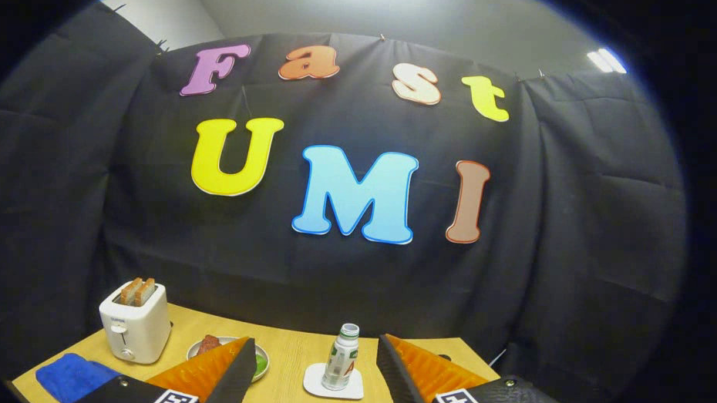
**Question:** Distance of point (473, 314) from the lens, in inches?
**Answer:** 29.2 in

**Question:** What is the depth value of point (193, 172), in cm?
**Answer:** 73.3 cm

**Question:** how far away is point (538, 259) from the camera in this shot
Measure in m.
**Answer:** 0.762 m

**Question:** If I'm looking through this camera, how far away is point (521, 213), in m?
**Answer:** 0.795 m

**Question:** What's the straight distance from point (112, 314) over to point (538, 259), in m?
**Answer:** 1.289 m

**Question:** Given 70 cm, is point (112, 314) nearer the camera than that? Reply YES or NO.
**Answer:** YES

